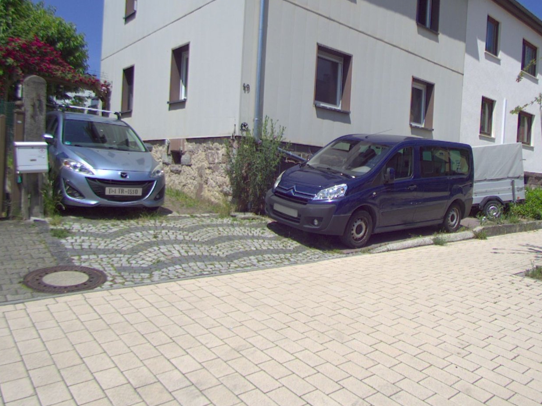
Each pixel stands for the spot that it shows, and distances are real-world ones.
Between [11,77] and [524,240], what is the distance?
14.0 m

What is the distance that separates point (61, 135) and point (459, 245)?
7352 millimetres

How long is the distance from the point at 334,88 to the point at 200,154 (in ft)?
12.4

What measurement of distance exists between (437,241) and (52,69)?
11.9 m

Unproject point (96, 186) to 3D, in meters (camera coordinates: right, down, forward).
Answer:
(-2.65, -0.25, 6.86)

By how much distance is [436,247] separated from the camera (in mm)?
7774

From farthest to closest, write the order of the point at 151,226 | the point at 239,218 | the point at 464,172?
1. the point at 464,172
2. the point at 239,218
3. the point at 151,226

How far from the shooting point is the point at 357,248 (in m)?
7.21

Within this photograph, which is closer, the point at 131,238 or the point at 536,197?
the point at 131,238

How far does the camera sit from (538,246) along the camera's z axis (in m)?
8.15

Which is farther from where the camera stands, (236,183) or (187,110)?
(187,110)

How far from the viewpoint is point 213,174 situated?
932 centimetres

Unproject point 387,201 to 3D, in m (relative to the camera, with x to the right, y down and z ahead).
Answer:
(2.04, -0.04, 7.47)

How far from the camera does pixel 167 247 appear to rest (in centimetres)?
600

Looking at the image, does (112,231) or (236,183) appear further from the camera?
(236,183)

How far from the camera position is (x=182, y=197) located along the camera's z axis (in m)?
9.83

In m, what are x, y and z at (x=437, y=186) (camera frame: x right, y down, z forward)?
(3.25, -0.30, 8.31)

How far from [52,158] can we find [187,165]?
328 centimetres

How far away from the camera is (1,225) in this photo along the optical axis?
6.03 m

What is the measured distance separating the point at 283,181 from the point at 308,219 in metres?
1.03

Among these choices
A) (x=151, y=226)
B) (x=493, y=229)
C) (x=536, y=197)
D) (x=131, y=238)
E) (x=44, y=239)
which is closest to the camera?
(x=44, y=239)

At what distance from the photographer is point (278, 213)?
24.6 feet

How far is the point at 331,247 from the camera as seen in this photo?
23.3 ft
